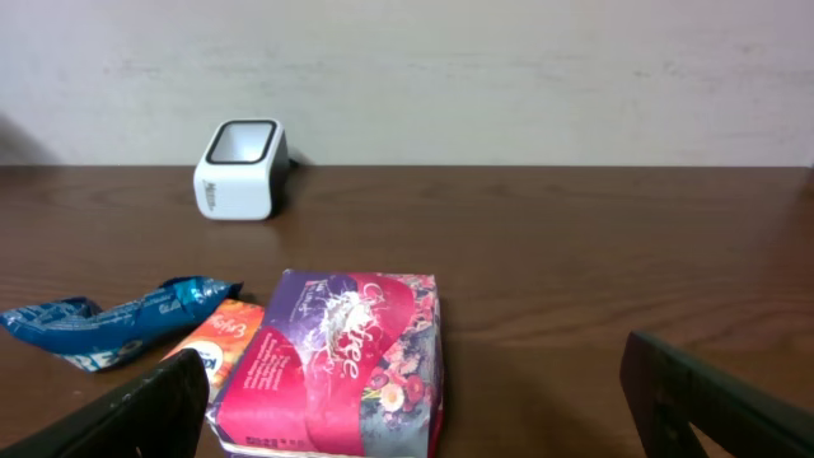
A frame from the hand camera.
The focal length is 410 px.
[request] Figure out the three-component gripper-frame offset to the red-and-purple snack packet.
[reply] left: 3.8 cm, down: 9.9 cm, forward: 9.0 cm
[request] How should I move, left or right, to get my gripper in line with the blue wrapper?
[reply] left
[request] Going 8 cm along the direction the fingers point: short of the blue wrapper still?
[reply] yes
